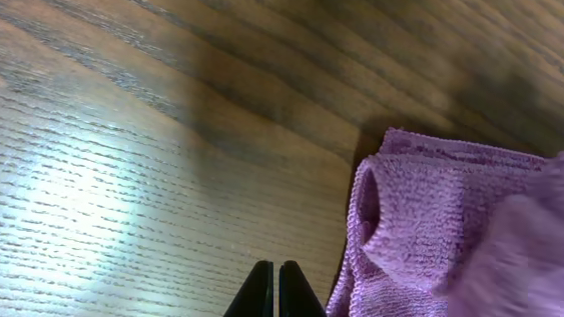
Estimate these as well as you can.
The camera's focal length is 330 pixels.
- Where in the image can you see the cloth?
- (432, 221)
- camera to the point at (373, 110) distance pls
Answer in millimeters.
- Around 146 millimeters.
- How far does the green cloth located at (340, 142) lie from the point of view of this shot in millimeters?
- Not in view.
